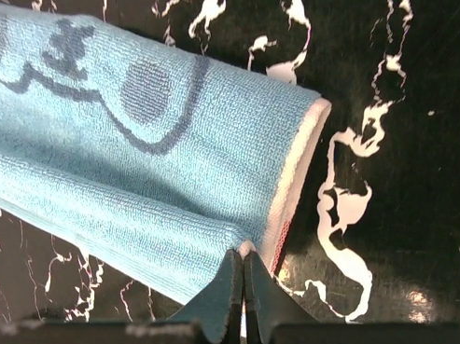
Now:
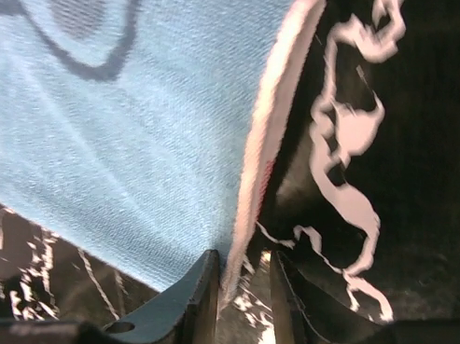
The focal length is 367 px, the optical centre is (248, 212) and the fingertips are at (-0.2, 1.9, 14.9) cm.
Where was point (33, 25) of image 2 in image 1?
[106, 110]
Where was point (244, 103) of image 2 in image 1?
[272, 175]
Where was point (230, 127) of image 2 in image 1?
[258, 192]
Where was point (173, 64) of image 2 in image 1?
[218, 144]
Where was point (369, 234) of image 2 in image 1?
[364, 287]
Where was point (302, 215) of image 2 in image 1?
[311, 272]
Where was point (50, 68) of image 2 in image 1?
[117, 141]
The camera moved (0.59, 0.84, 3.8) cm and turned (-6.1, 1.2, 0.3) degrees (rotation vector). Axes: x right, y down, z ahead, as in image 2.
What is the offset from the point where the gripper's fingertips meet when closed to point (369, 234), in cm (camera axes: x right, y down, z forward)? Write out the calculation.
In image 1: (364, 287)
Lens distortion: small
Without the rotation = (364, 287) rotated by (6.1, -1.2, -0.3) degrees = (354, 246)
Parallax in x = 354 − 369 = -15 px
Pixels from centre = 354 − 248 = 106 px
Depth = (focal length × move right − pixels from centre × move ahead) ÷ parallax = (367 × 0.59 − 106 × 3.8) ÷ (-15) = (216.53 − 402.8) ÷ (-15) = -186.27 ÷ (-15) = 12.4 cm
Right of the camera = (x − centre x) × depth ÷ focal length = (369 − 248) × 12.4 ÷ 367 = 4.1 cm
Down from the camera = (y − centre y) × depth ÷ focal length = (234 − 212) × 12.4 ÷ 367 = 0.7 cm
Offset = (right, down, depth) − fingertips = (4.1, 0.7, 12.4) − (-0.2, 1.9, 14.9) = (4.3, -1.2, -2.5) cm
Would closing now pinch that exact spot? no
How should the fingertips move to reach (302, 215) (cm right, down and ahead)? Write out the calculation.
In image 1: (311, 272)
Lens distortion: small
Without the rotation = (311, 272) rotated by (6.1, -1.2, -0.3) degrees = (303, 232)
Parallax in y = 232 − 215 = 17 px
Pixels from centre = 232 − 212 = 20 px
Depth = (focal length × move down − pixels from centre × move ahead) ÷ parallax = (367 × 0.84 − 20 × 3.8) ÷ 17 = (308.28 − 76) ÷ 17 = 232.28 ÷ 17 = 13.7 cm
Right of the camera = (x − centre x) × depth ÷ focal length = (302 − 248) × 13.7 ÷ 367 = 2.0 cm
Down from the camera = (y − centre y) × depth ÷ focal length = (215 − 212) × 13.7 ÷ 367 = 0.1 cm
Offset = (right, down, depth) − fingertips = (2.0, 0.1, 13.7) − (-0.2, 1.9, 14.9) = (2.2, -1.8, -1.2) cm
Would closing now pinch that exact spot? no
